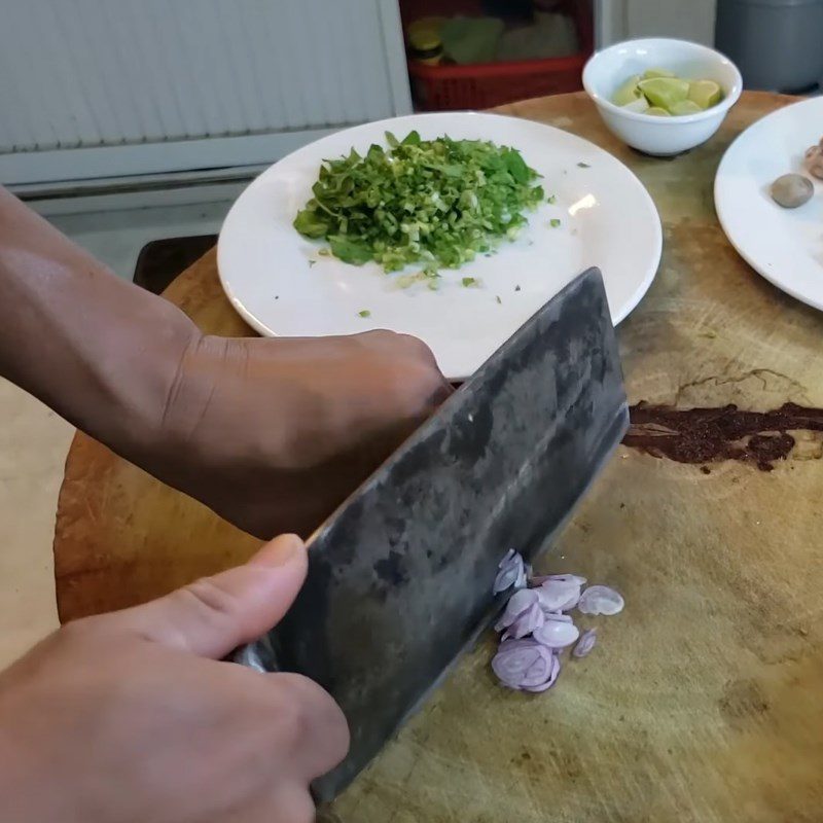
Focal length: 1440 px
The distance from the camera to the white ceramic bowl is 89.4 cm.
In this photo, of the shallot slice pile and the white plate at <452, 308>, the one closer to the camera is the shallot slice pile.
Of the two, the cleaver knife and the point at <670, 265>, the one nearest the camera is the cleaver knife.
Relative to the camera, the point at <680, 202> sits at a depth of 84.1 cm.
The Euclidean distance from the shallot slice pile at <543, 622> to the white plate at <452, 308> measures 20.2 cm.
